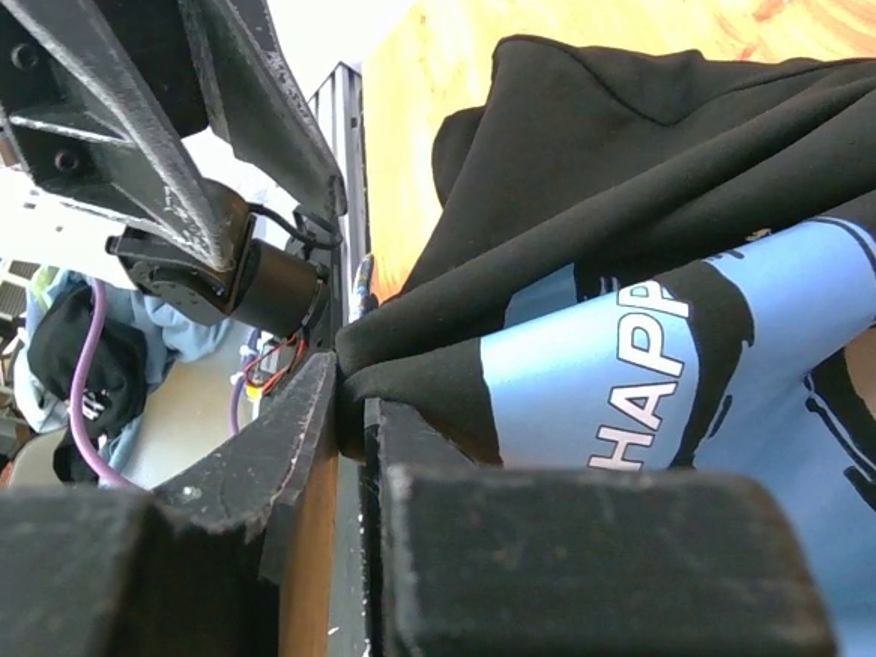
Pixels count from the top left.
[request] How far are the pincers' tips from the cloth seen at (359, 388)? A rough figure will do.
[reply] 3 cm
